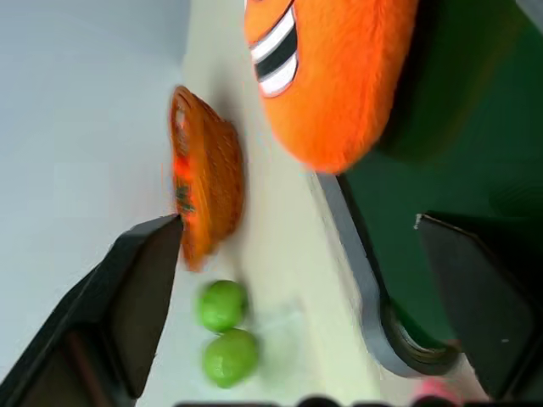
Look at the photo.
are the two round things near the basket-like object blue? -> no, they're green
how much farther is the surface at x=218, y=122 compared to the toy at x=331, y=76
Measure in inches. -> 13.2 in
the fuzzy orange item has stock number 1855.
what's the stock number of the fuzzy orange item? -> its stock number is 1855.
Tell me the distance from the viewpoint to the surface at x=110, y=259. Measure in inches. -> 2.8 in
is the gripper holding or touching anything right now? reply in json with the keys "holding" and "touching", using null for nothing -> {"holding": null, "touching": null}
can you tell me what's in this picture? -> a gripper's dark jaws are open over a pale surface with a fuzzy orange plush-like thing, a brown basket-like object, two round green items and a dark green panel with a grey edge.
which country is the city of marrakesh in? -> morocco
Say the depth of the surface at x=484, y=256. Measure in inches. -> 2.7 in
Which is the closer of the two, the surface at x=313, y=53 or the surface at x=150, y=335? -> the surface at x=150, y=335
